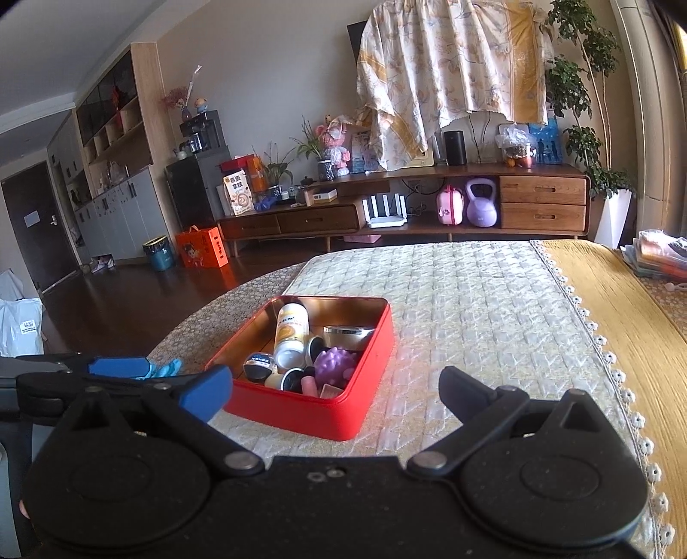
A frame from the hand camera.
> Which one's nearer, the surface at (484, 137) or the surface at (189, 179)? Format: JSON
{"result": "surface at (484, 137)"}
> is the surface at (143, 313) nearer to camera compared to the surface at (582, 129)
Format: JSON
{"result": false}
> What is the distance between the surface at (202, 260) and the surface at (189, 179), measured point to point in feet? Format: JSON
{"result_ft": 2.2}
> Depth of the surface at (202, 260) from the viewer in feet? Format: JSON
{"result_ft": 7.9}
> What's the camera depth reading for the surface at (422, 373) in feet? Format: JSON
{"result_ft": 1.2}
